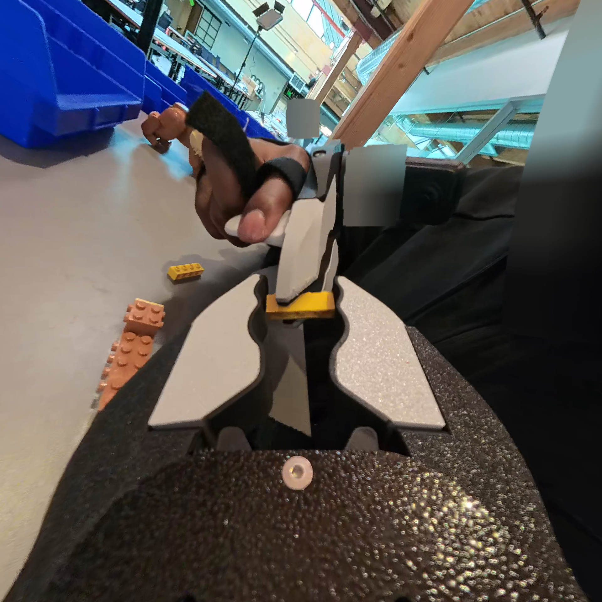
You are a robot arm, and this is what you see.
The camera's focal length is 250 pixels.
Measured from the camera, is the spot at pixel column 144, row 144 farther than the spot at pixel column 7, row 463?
Yes.
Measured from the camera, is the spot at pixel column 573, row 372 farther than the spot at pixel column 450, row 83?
No.
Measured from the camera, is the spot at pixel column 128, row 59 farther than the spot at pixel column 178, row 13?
No.
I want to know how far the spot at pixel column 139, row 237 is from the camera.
About 23.6 centimetres.
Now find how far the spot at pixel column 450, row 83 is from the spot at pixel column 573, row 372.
About 465.6 centimetres.
